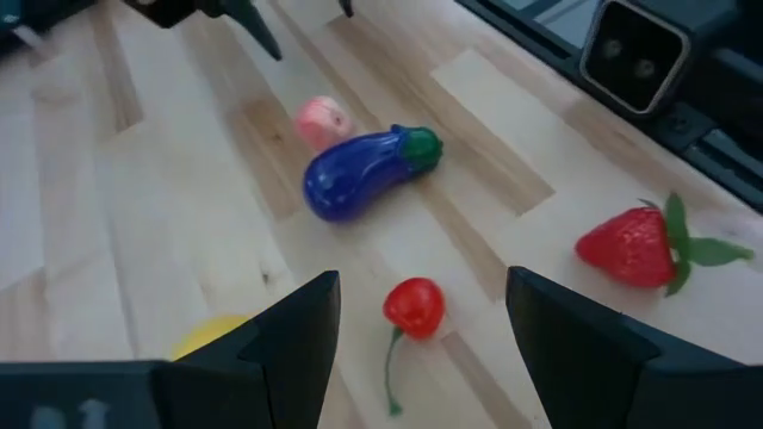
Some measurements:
| fingertips to the cherry at column 415, row 305 along approach axis | 4.2 centimeters |
| Own-frame vertical TCP shift toward the cherry at column 415, row 305 | Down |
